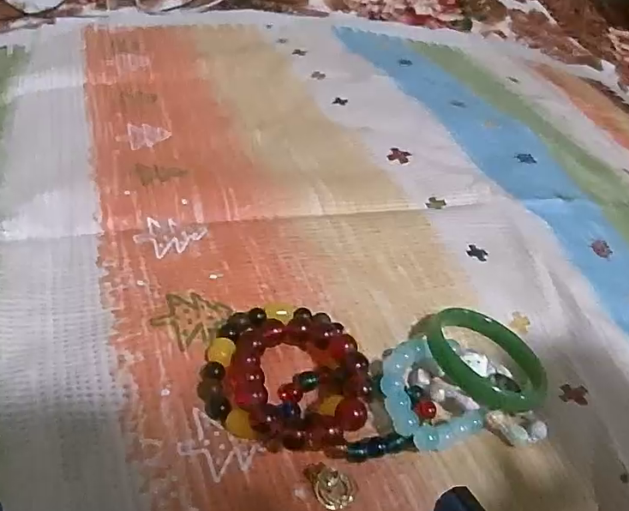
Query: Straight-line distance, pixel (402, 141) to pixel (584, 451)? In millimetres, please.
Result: about 295 mm
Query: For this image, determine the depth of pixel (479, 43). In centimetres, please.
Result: about 80.7 cm
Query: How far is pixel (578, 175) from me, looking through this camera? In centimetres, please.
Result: about 49.2 cm
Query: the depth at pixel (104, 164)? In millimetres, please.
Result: about 351 mm
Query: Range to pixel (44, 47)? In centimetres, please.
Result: about 51.4 cm
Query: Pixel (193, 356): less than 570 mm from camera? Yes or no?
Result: yes
